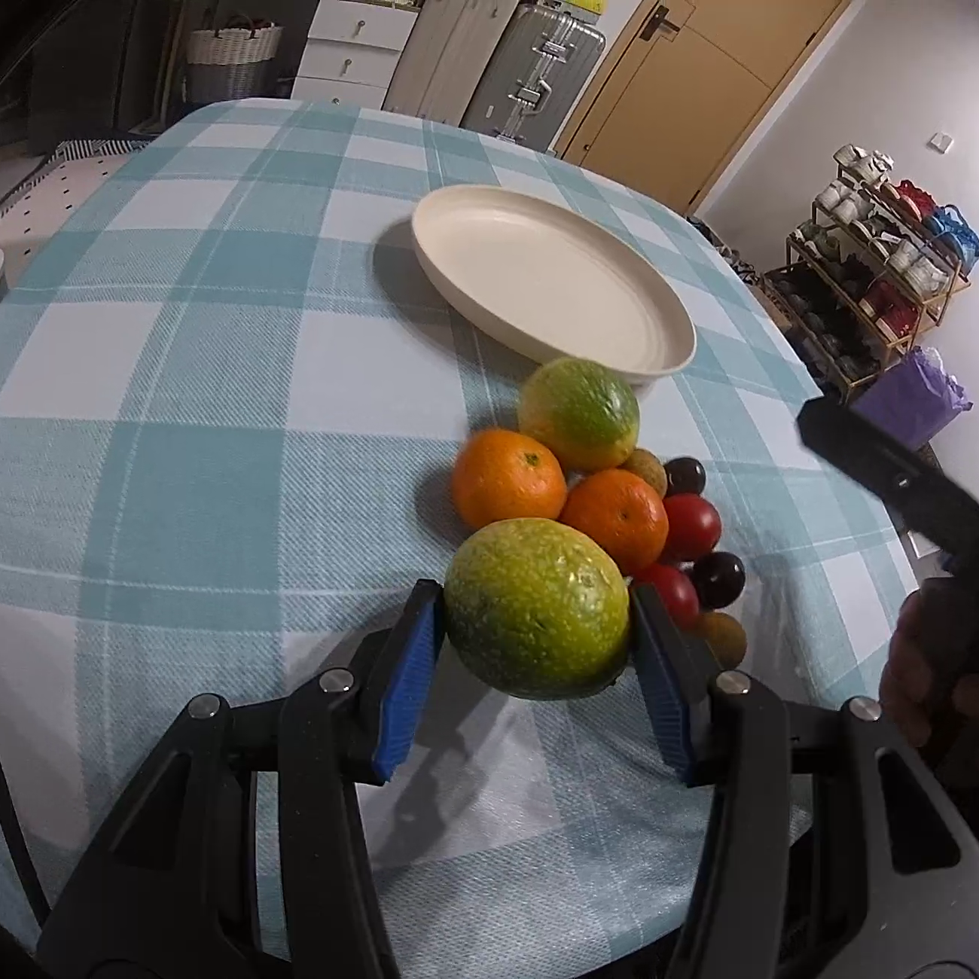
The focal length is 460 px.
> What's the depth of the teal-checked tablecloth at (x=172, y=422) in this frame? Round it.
15 cm
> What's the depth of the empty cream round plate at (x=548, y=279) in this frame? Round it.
33 cm
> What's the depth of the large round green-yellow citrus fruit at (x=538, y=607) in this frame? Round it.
10 cm
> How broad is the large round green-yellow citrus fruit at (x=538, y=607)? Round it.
4 cm
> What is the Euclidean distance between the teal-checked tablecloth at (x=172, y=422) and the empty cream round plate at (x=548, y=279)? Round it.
27 cm
